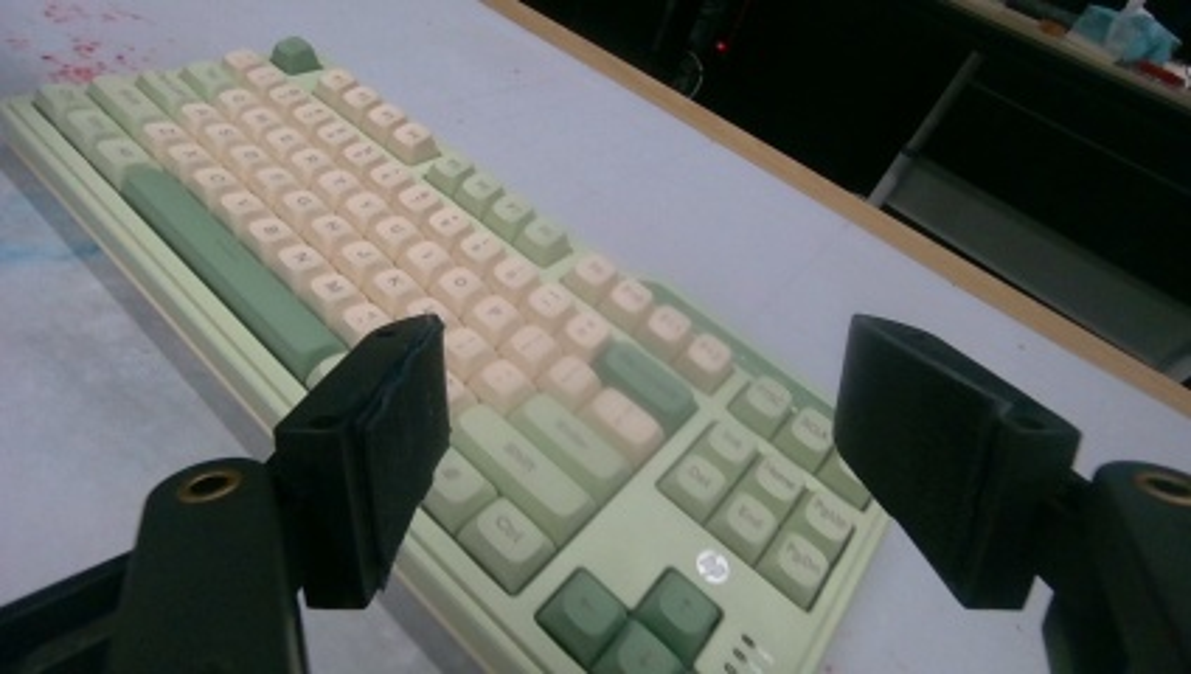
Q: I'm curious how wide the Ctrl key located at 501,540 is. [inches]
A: roughly 0.8 inches
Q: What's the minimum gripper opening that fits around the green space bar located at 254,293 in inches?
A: roughly 0.6 inches
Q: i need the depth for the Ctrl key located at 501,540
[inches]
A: roughly 6.5 inches
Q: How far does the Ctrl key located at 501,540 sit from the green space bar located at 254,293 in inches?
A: roughly 4.7 inches
